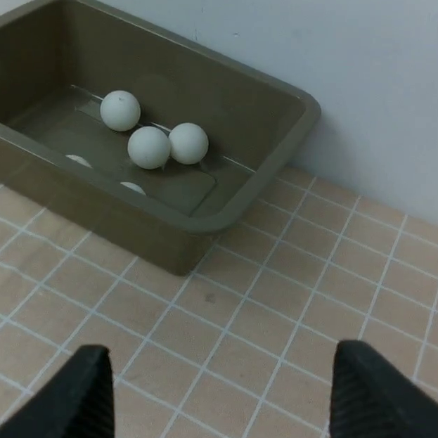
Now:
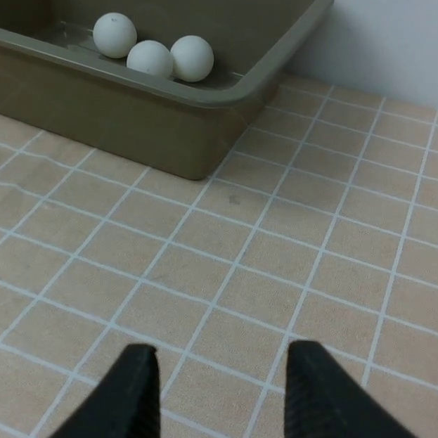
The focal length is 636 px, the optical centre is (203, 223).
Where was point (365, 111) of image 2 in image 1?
[340, 209]
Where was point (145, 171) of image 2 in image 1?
[133, 261]
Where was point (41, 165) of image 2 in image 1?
[40, 247]
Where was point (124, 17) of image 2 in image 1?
[130, 96]
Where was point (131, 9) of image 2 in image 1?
[137, 84]
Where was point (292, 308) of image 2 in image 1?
[246, 420]
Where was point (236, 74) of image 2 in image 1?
[228, 160]
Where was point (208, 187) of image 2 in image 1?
[188, 282]
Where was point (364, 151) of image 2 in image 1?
[333, 255]
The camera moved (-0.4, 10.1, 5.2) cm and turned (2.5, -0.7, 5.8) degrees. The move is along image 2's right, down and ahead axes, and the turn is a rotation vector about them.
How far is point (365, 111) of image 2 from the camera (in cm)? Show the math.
Same point in image 1: (340, 209)
Lens distortion: small
With the camera's turn undone = (340, 209) rotated by (-2.5, 0.7, -5.8) degrees = (347, 223)
Shift in y = 223 - 111 = 112 px
Pixels from centre = 223 - 223 = 0 px
Depth = (focal length * move down - pixels from centre * move ahead) / shift = (636 * 10.1 - 0 * 5.2) / 112 = (6423.6 - 0) / 112 = 6423.6 / 112 = 57.4 cm
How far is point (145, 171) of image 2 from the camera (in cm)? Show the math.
Same point in image 1: (133, 261)
Lens distortion: small
With the camera's turn undone = (133, 261) rotated by (-2.5, 0.7, -5.8) degrees = (146, 295)
Shift in y = 295 - 171 = 124 px
Pixels from centre = 295 - 223 = 72 px
Depth = (focal length * move down - pixels from centre * move ahead) / shift = (636 * 10.1 - 72 * 5.2) / 124 = (6423.6 - 374.4) / 124 = 6049.2 / 124 = 48.8 cm
